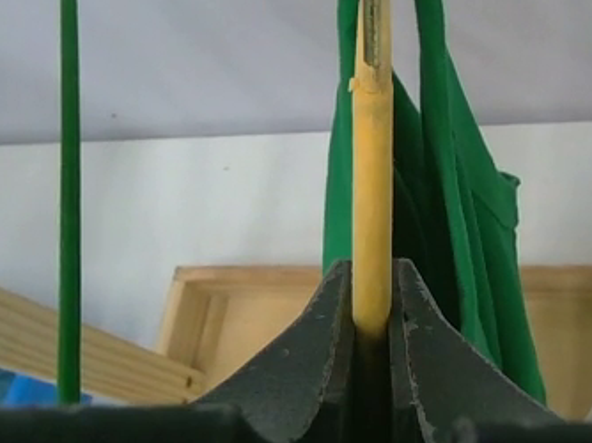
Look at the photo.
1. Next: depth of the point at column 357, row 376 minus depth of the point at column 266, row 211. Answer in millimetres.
-686
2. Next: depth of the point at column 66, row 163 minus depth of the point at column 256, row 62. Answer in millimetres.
-329
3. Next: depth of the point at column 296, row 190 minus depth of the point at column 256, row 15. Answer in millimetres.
132
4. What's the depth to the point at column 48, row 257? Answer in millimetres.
875
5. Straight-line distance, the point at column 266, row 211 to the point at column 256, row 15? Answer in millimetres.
225
